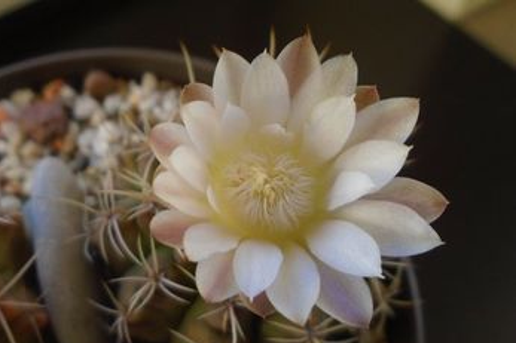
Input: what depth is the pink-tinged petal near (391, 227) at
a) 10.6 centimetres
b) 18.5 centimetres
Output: b
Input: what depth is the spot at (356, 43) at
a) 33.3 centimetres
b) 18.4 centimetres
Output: a
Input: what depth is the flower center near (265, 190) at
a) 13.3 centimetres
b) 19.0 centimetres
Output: b
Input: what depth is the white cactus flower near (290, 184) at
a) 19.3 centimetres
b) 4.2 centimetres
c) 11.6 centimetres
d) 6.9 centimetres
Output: a
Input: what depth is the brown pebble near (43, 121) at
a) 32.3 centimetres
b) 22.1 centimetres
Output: a
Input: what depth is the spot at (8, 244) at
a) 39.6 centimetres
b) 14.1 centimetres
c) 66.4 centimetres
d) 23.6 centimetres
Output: d
